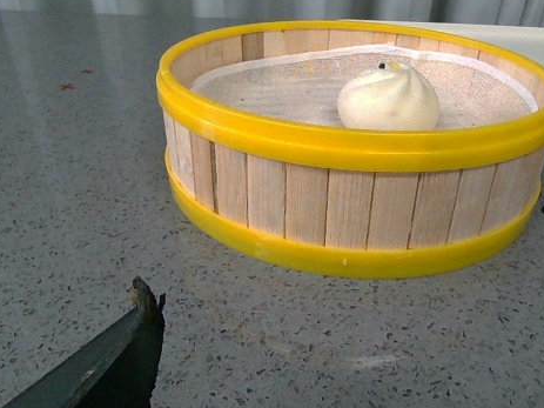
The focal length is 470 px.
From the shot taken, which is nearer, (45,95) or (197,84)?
(197,84)

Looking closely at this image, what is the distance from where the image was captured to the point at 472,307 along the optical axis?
0.183 meters

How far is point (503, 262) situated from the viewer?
0.207 meters

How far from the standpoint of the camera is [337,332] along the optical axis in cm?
17.3

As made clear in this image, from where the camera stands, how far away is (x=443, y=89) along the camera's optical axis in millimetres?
328

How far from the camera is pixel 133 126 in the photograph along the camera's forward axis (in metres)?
0.342

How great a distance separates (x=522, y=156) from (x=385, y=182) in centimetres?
6.3

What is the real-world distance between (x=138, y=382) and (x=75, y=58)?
0.480 meters

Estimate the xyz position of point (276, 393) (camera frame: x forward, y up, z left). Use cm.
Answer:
(15.0, -6.1, -0.2)

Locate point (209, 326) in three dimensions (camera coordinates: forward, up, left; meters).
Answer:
(0.176, -0.046, 0.023)

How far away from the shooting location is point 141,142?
0.319m

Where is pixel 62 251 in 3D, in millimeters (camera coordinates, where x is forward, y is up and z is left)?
(217, -21, 93)

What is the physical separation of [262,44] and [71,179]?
16.0 cm

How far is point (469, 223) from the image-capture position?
19.1cm

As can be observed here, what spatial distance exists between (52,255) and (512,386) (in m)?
0.192

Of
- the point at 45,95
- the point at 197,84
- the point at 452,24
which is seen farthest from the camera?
the point at 452,24

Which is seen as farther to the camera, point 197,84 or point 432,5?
point 432,5

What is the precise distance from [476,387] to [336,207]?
81 mm

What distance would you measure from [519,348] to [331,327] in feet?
0.229

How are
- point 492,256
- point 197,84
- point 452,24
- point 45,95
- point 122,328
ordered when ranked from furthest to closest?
point 452,24
point 45,95
point 197,84
point 492,256
point 122,328

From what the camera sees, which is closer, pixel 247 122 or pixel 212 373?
pixel 212 373

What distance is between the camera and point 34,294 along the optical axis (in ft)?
0.629

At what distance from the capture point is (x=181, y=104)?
20.5cm
